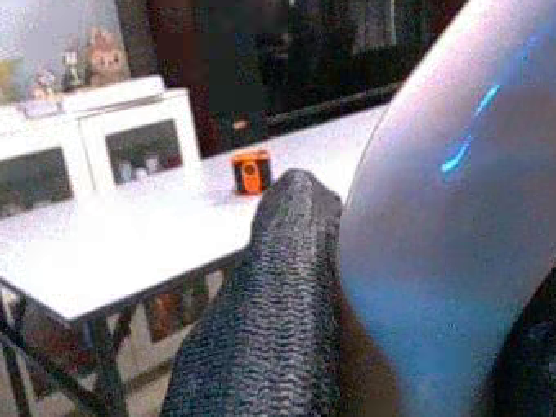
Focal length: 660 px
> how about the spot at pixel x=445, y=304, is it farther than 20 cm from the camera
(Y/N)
N
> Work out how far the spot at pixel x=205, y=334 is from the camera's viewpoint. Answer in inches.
About 2.5 in from the camera.
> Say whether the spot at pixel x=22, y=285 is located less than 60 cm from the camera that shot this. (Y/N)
N
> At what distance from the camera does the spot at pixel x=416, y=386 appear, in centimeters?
Roughly 7.0 cm.
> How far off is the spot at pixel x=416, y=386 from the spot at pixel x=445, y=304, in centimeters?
roughly 1.1 cm
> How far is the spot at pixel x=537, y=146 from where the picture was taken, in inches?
Around 2.3 in.
